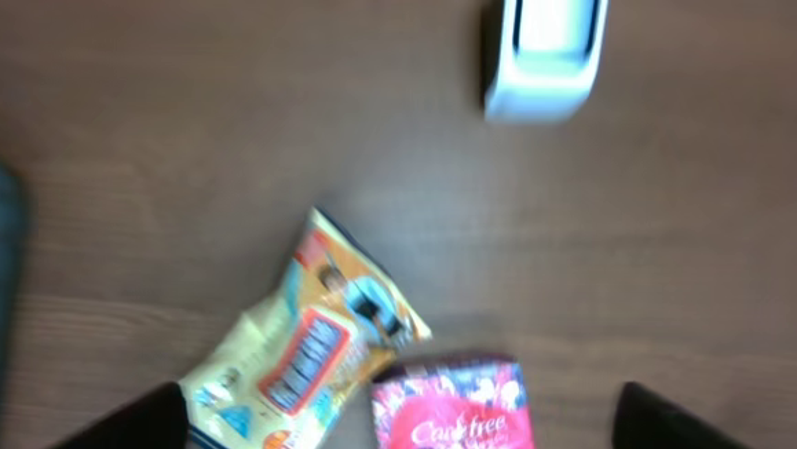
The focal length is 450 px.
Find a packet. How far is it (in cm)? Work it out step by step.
Location: (318, 338)
Endpoints: (242, 314), (346, 400)
Size in pixels = sqrt((346 - 242)**2 + (400 - 314)**2) = 135 px
Physical size ~ 12.0 cm
Distance from the camera = focal length * physical size / size in pixels = 450 * 12.0 / 135 = 40.0 cm
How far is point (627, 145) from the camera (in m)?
0.45
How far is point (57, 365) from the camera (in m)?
0.38
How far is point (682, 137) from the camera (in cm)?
46.0
